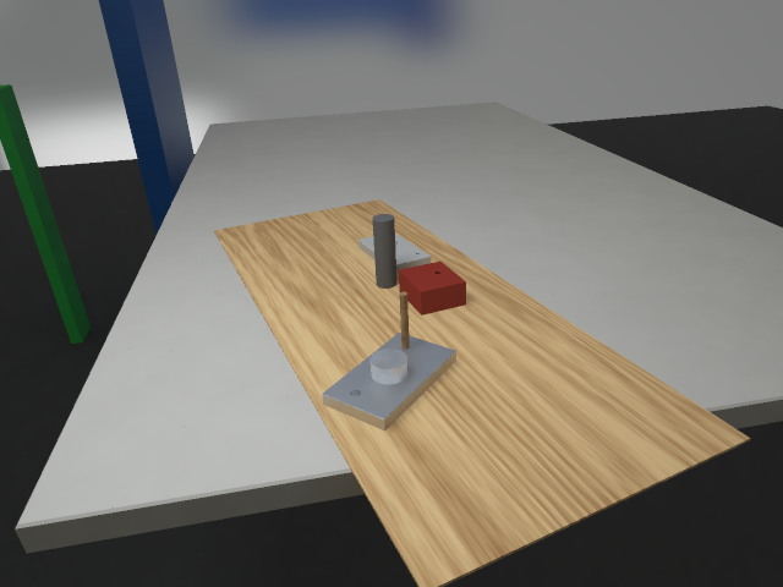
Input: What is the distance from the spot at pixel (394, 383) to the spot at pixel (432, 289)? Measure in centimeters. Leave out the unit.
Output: 15
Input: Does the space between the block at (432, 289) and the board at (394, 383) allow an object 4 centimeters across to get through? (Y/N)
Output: Y
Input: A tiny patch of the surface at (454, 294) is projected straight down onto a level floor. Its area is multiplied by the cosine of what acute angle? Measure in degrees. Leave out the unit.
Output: 90
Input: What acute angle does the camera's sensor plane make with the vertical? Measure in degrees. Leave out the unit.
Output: 27
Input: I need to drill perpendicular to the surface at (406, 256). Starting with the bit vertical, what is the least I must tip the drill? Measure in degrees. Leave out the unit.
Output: 2
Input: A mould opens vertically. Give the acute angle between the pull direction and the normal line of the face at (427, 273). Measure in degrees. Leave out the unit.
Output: 0
